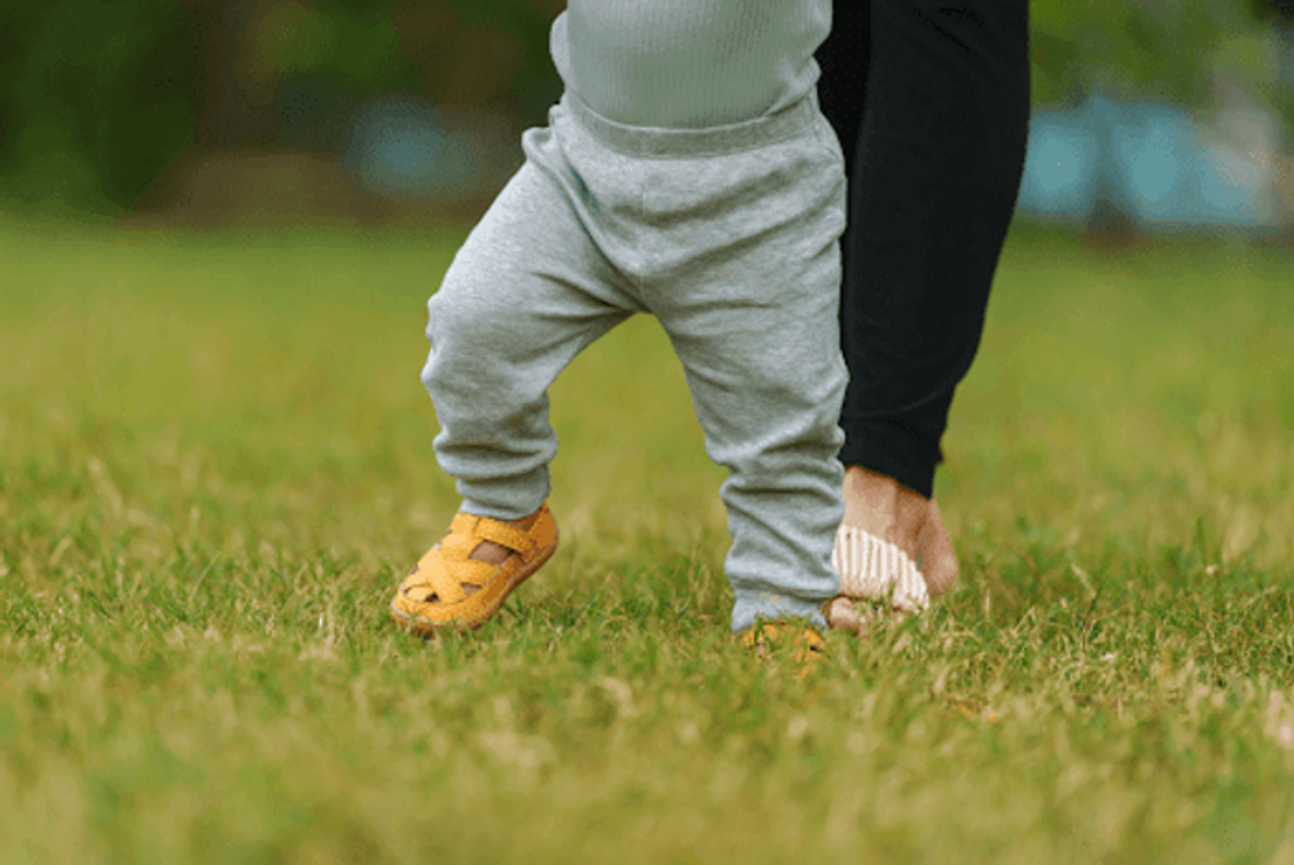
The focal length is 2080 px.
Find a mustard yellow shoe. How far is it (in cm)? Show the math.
Location: (459, 570)
Edges: (396, 621), (555, 520)
Apparent size = √((555 − 396)² + (621 − 520)²) = 188 px
Real size ≈ 12.8 cm
Distance from the camera = focal length × real size / apparent size = 2080 × 12.8 / 188 = 141.6 cm
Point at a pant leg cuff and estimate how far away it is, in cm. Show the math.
Location: (775, 610)
Edges: (732, 610), (821, 610)
Apparent size = 821 − 732 = 89 px
Real size ≈ 5.9 cm
Distance from the camera = focal length × real size / apparent size = 2080 × 5.9 / 89 = 137.9 cm
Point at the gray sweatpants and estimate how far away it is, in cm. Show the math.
Location: (705, 294)
Edges: (524, 139), (838, 583)
Apparent size = √((838 − 524)² + (583 − 139)²) = 544 px
Real size ≈ 35.0 cm
Distance from the camera = focal length × real size / apparent size = 2080 × 35.0 / 544 = 133.8 cm
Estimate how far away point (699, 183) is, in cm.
130.6
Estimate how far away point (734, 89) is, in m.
1.303
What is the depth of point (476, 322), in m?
1.324
